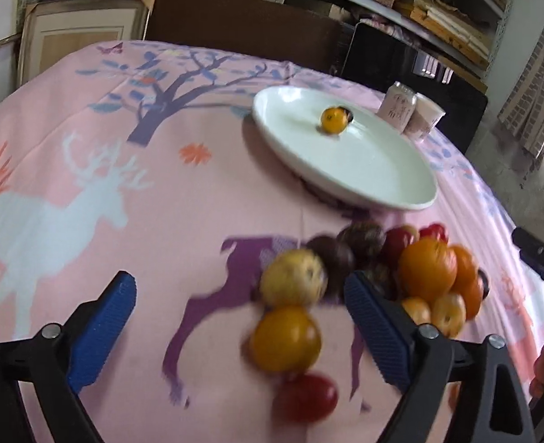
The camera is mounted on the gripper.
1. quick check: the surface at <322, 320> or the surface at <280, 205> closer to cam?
the surface at <322, 320>
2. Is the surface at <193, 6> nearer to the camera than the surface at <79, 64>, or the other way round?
the surface at <79, 64>
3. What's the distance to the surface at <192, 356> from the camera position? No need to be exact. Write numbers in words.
one hundred thirty-five millimetres
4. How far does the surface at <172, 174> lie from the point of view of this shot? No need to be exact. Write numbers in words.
two hundred twenty-five millimetres
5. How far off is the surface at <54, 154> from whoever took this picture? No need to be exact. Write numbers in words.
one hundred eighty-two millimetres
